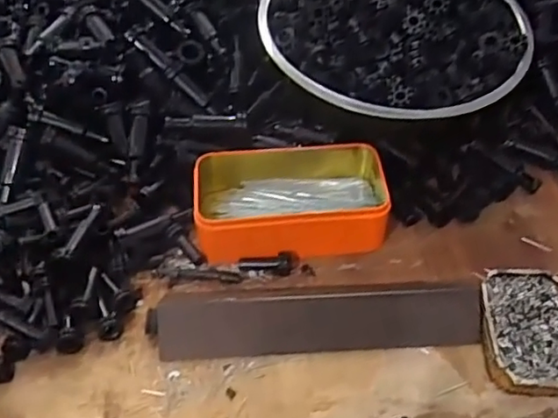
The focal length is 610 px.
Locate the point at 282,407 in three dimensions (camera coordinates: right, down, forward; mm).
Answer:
(3, 127, 392)

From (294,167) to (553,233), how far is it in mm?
211

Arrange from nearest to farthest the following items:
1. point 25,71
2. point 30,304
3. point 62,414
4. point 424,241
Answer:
point 62,414
point 30,304
point 424,241
point 25,71

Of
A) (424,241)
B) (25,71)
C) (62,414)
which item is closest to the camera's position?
(62,414)

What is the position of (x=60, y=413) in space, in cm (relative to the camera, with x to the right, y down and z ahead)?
(-13.8, 12.9, 38.9)

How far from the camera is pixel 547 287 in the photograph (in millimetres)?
425

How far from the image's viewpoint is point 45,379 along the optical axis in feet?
1.33

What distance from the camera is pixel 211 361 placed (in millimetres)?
414

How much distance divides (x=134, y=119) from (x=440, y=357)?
0.983 ft

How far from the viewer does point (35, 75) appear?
0.52 metres

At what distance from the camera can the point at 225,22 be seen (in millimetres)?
574

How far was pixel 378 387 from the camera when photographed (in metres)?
0.40

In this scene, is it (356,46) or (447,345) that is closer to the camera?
(447,345)

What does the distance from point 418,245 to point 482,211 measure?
0.07 m

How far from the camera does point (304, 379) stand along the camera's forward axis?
403 millimetres

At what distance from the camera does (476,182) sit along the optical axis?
50.1 cm

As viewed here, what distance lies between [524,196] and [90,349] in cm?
35.6

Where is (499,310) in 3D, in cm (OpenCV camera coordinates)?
(15.1, 6.9, 41.6)

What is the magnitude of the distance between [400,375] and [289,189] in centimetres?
17.3

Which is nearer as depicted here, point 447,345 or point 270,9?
point 447,345

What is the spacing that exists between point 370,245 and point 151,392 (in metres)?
0.19

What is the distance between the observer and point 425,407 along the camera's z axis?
394 millimetres
